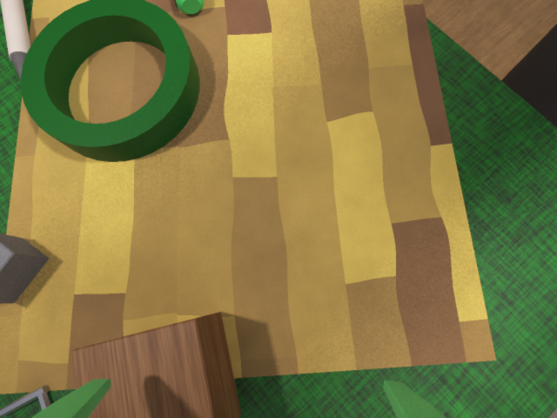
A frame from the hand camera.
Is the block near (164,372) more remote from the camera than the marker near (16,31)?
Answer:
nope
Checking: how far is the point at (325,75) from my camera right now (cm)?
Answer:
23.4
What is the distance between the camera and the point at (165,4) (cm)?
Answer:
25.3
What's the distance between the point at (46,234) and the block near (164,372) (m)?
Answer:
0.131
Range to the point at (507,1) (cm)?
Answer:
128.3
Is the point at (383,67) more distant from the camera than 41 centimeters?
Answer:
nope
